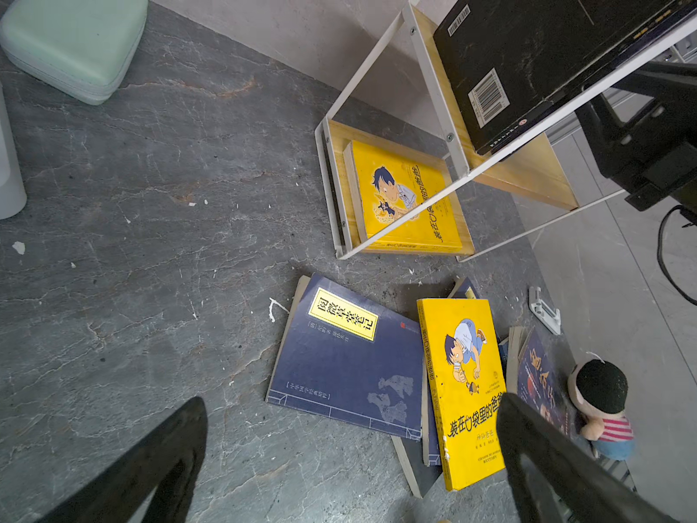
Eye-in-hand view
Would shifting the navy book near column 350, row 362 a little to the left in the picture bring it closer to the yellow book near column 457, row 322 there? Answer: No
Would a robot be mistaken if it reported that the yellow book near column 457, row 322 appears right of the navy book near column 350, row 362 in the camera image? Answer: No
